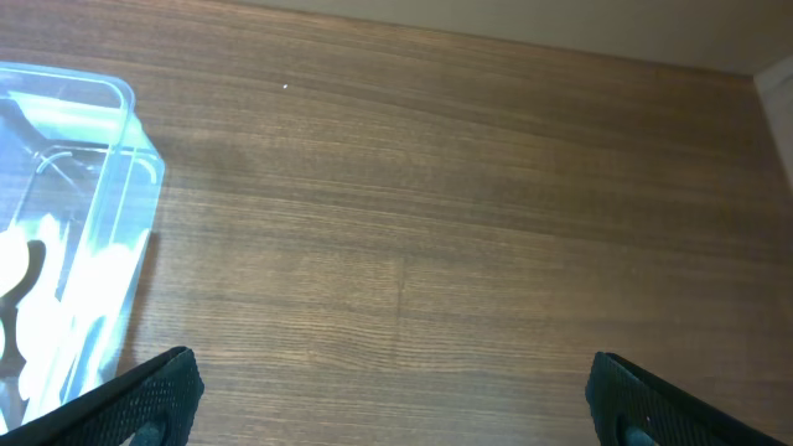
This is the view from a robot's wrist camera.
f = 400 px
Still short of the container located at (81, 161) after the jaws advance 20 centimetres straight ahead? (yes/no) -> yes
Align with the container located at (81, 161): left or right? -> left
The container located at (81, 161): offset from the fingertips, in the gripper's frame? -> left: 28.6 centimetres, down: 2.9 centimetres, forward: 27.9 centimetres
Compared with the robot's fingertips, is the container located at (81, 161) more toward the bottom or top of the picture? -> top
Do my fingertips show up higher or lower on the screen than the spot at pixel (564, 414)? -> higher
